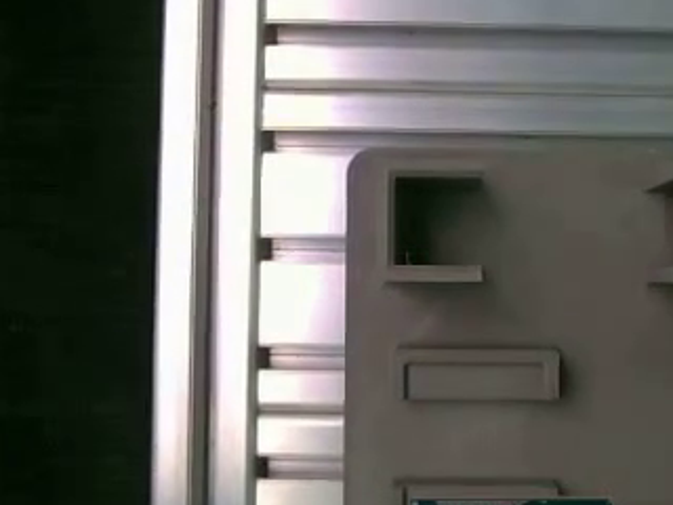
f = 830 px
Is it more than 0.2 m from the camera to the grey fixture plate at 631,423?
yes
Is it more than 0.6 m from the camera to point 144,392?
yes
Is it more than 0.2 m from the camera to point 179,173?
yes
